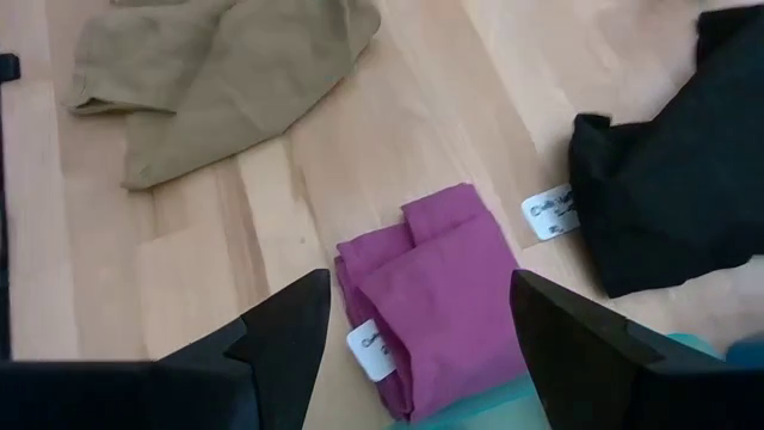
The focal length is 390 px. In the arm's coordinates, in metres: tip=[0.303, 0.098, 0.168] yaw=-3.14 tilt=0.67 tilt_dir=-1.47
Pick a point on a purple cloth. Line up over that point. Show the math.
Purple cloth: at (425, 269)
Where the gripper would land: (420, 312)
Error right in the picture ≈ 0.005 m
Error up in the picture ≈ 0.027 m
Picture right, in the arm's axes = (cos(yaw), sin(yaw)) = (cos(-3.14), sin(-3.14)) = (-1.000, -0.002)
Picture up, in the arm's axes = (-sin(yaw), cos(yaw)) = (0.002, -1.000)
Move = error right × picture right + error up × picture up = 0.005 × (-1.000, -0.002) + 0.027 × (0.002, -1.000) = (-0.005, -0.027) m
Goal = tip + move = (0.303, 0.098) + (-0.005, -0.027) = (0.298, 0.071) m
Length of the move = √((-0.005)² + (-0.027)²) = 0.027 m
Lined up to begin with (within 0.02 m)? 0.027 ≥ 0.02, so no
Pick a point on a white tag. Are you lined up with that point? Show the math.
White tag: at (367, 345)
Where the gripper would land: (420, 312)
Error right in the picture ≈ -0.033 m
Error up in the picture ≈ -0.019 m
Picture right, in the arm's axes = (cos(yaw), sin(yaw)) = (cos(-3.14), sin(-3.14)) = (-1.000, -0.002)
Picture up, in the arm's axes = (-sin(yaw), cos(yaw)) = (0.002, -1.000)
Move = error right × picture right + error up × picture up = -0.033 × (-1.000, -0.002) + (-0.019) × (0.002, -1.000) = (0.033, 0.019) m
Goal = tip + move = (0.303, 0.098) + (0.033, 0.019) = (0.336, 0.117) m
Length of the move = √(0.033² + 0.019²) = 0.038 m
Lined up (within 0.02 m)? 0.038 ≥ 0.02, so no
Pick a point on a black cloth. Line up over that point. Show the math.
Black cloth: at (666, 172)
Where the gripper would land: (420, 312)
Error right in the picture ≈ 0.170 m
Error up in the picture ≈ 0.093 m
Picture right, in the arm's axes = (cos(yaw), sin(yaw)) = (cos(-3.14), sin(-3.14)) = (-1.000, -0.002)
Picture up, in the arm's axes = (-sin(yaw), cos(yaw)) = (0.002, -1.000)
Move = error right × picture right + error up × picture up = 0.170 × (-1.000, -0.002) + 0.093 × (0.002, -1.000) = (-0.170, -0.093) m
Goal = tip + move = (0.303, 0.098) + (-0.170, -0.093) = (0.133, 0.005) m
Length of the move = √((-0.170)² + (-0.093)²) = 0.194 m
Lined up to begin with (within 0.02 m)? 0.194 ≥ 0.02, so no
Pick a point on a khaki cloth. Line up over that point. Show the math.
Khaki cloth: at (219, 67)
Where the gripper would land: (420, 312)
Error right in the picture ≈ -0.152 m
Error up in the picture ≈ 0.186 m
Picture right, in the arm's axes = (cos(yaw), sin(yaw)) = (cos(-3.14), sin(-3.14)) = (-1.000, -0.002)
Picture up, in the arm's axes = (-sin(yaw), cos(yaw)) = (0.002, -1.000)
Move = error right × picture right + error up × picture up = -0.152 × (-1.000, -0.002) + 0.186 × (0.002, -1.000) = (0.152, -0.186) m
Goal = tip + move = (0.303, 0.098) + (0.152, -0.186) = (0.455, -0.088) m
Length of the move = √(0.152² + (-0.186)²) = 0.240 m
Lined up to begin with (within 0.02 m)? 0.240 ≥ 0.02, so no
